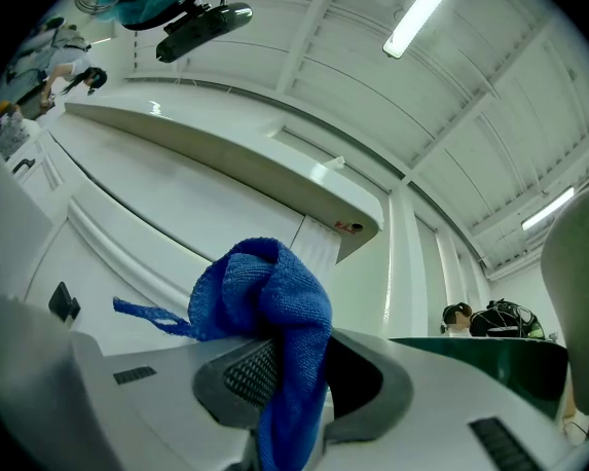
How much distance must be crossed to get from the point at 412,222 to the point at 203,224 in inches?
77.06

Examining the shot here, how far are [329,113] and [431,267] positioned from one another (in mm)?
2321

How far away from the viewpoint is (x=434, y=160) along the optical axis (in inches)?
60.19

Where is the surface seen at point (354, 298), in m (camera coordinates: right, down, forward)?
(0.412, 0.438, 0.973)

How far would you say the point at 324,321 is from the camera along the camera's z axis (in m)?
0.077

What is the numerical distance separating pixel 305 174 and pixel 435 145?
2.451 m

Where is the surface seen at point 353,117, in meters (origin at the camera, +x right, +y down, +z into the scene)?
(0.722, -1.545, 1.692)

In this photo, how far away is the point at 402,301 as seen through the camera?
3.085ft

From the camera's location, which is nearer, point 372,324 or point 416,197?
point 372,324

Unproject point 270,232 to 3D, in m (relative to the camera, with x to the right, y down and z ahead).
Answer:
(-0.024, -0.003, 0.155)

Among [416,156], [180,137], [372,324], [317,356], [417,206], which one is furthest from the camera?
[417,206]

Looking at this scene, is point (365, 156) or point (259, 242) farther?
point (365, 156)

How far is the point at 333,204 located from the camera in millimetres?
160

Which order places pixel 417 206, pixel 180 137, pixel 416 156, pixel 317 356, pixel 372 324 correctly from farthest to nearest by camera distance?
pixel 417 206
pixel 416 156
pixel 372 324
pixel 180 137
pixel 317 356

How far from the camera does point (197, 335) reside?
0.075 meters

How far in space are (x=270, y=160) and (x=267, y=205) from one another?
1.87 inches

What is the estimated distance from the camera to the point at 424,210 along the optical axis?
1909 mm

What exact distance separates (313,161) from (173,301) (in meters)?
0.189

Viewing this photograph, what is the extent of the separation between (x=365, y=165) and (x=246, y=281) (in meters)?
2.238

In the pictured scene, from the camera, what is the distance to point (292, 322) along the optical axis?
0.243ft

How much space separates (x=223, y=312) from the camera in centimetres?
8.6

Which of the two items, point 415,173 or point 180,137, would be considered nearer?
point 180,137

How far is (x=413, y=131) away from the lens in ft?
4.865
